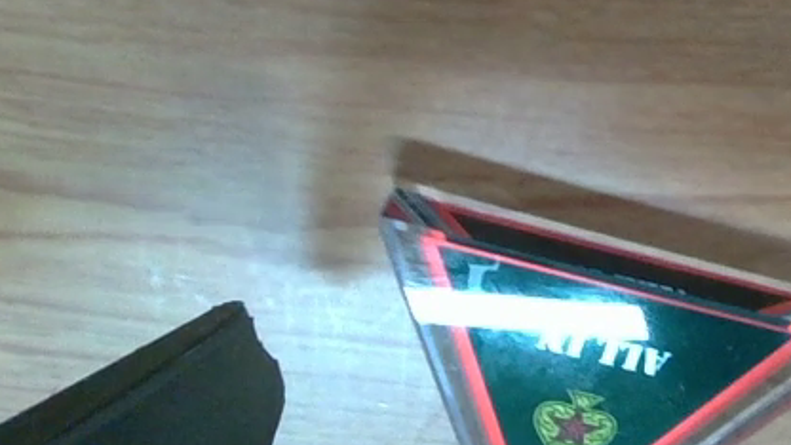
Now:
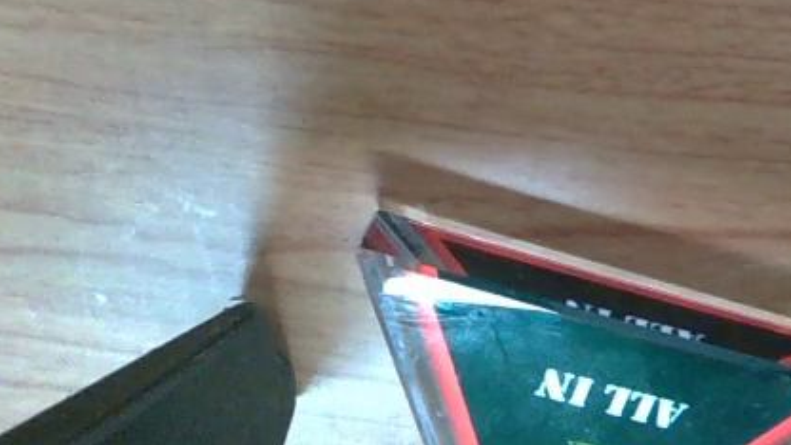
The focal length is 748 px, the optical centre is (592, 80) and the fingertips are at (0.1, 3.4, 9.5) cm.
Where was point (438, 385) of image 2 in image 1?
[451, 339]
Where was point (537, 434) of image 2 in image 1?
[538, 382]
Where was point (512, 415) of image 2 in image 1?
[515, 364]
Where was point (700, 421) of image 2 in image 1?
[683, 367]
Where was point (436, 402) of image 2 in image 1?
[450, 356]
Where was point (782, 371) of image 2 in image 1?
[754, 320]
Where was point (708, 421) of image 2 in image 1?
[690, 367]
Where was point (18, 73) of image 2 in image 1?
[88, 80]
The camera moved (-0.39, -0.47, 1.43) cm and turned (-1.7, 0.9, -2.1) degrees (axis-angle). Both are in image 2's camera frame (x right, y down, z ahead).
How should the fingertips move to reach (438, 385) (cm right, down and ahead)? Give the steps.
In image 1: (451, 339)
Lens distortion: small
Without the rotation = (451, 339) rotated by (1.7, -0.9, 2.1) degrees = (431, 310)
Disparity in y = 310 − 385 = -75 px
Pixels from centre = 310 − 80 = 230 px
Depth = (focal length × move down − pixels from centre × move ahead) ÷ disparity = (748 × (-0.47) − 230 × 1.43) ÷ (-75) = (-351.56 − 328.9) ÷ (-75) = -680.46 ÷ (-75) = 9.1 cm
Right of the camera = (x − centre x) × depth ÷ focal length = (438 − 592) × 9.1 ÷ 748 = -1.9 cm
Down from the camera = (y − centre y) × depth ÷ focal length = (385 − 80) × 9.1 ÷ 748 = 3.7 cm
From the fingertips = (right, down, depth) − fingertips = (-1.9, 3.7, 9.1) − (0.1, 3.4, 9.5) = (-2.0, 0.3, -0.4) cm
If I closed now, would that point be between the fingertips? yes
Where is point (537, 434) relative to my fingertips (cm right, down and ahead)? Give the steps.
In image 1: (538, 382)
Lens distortion: small
Without the rotation = (538, 382) rotated by (1.7, -0.9, 2.1) degrees = (516, 355)
Disparity in y = 355 − 434 = -79 px
Pixels from centre = 355 − 80 = 275 px
Depth = (focal length × move down − pixels from centre × move ahead) ÷ disparity = (748 × (-0.47) − 275 × 1.43) ÷ (-79) = (-351.56 − 393.25) ÷ (-79) = -744.81 ÷ (-79) = 9.4 cm
Right of the camera = (x − centre x) × depth ÷ focal length = (537 − 592) × 9.4 ÷ 748 = -0.7 cm
Down from the camera = (y − centre y) × depth ÷ focal length = (434 − 80) × 9.4 ÷ 748 = 4.4 cm
From the fingertips = (right, down, depth) − fingertips = (-0.7, 4.4, 9.4) − (0.1, 3.4, 9.5) = (-0.8, 1.0, -0.1) cm
If I closed now, would that point be between the fingertips? yes
